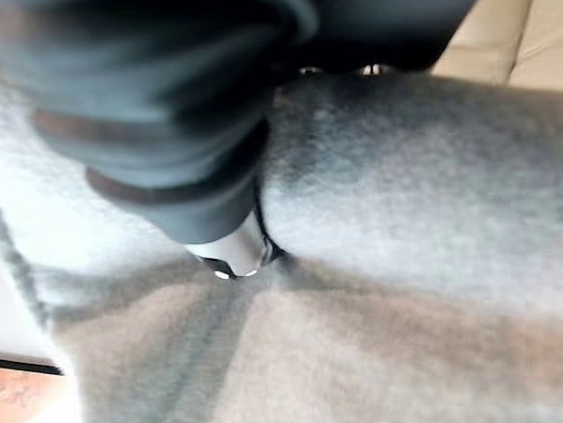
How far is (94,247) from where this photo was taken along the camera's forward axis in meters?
0.09

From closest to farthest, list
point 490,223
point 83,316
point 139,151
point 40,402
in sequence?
point 139,151
point 490,223
point 83,316
point 40,402

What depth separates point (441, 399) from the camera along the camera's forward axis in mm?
83

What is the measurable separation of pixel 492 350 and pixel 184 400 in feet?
0.32

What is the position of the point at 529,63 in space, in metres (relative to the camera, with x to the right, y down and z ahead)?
(0.373, -0.222, 0.468)

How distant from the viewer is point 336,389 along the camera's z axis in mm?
89

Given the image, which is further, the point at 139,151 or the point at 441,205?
the point at 441,205

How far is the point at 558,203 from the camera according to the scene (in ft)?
0.22

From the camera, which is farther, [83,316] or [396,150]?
[83,316]

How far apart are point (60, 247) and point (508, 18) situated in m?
0.69

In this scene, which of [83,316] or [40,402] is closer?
[83,316]

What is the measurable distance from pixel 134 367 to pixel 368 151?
0.10m

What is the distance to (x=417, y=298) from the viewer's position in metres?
0.09

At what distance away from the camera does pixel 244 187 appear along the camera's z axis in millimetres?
72

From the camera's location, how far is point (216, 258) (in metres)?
0.09

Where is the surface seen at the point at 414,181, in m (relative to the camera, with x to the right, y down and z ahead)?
(0.037, -0.008, 0.084)

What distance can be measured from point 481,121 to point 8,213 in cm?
12.8

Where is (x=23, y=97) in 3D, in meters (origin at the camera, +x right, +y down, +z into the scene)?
(-0.056, -0.025, 0.063)

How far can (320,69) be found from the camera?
76 mm

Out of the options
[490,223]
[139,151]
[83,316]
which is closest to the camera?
[139,151]

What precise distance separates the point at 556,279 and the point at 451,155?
0.04 m

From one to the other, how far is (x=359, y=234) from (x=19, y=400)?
3.536 ft

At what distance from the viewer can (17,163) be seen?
0.234 feet
